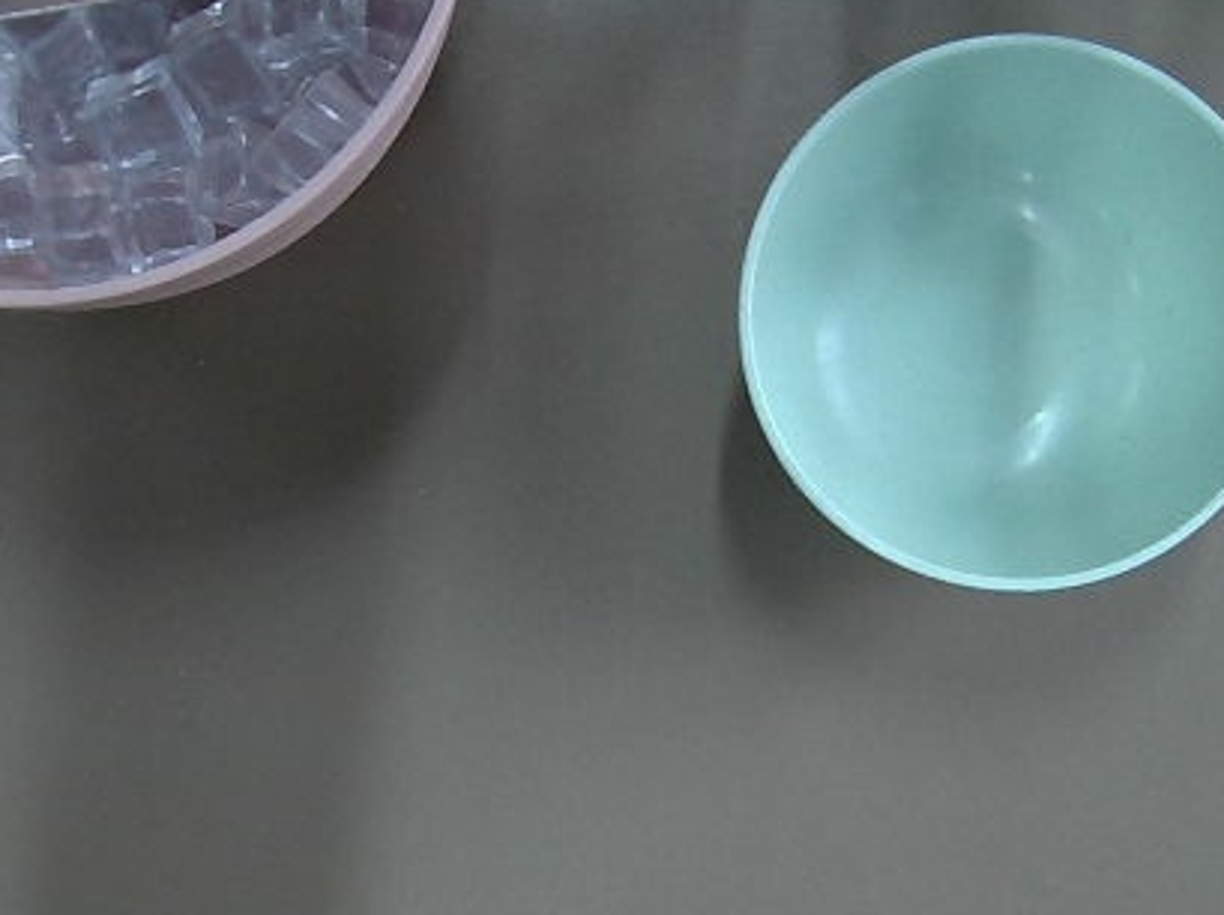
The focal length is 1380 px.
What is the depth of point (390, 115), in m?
0.300
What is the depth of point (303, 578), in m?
0.394
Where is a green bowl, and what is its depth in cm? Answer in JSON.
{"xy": [1024, 282], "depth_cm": 38.8}
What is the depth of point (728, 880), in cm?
39.3
